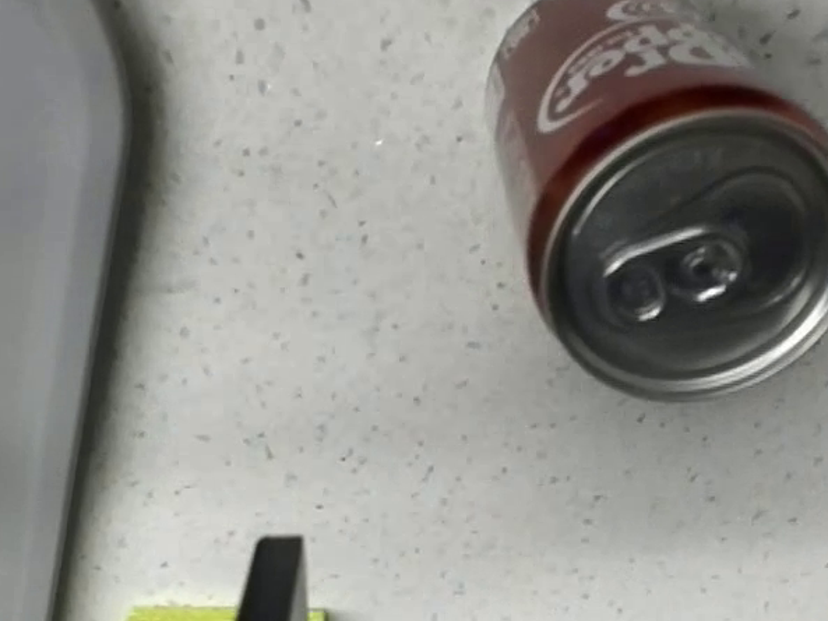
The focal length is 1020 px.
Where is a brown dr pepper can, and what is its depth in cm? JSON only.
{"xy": [687, 211], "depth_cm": 16.8}
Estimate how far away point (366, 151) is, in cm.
26.6
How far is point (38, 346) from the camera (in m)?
0.297
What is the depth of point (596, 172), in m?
0.165
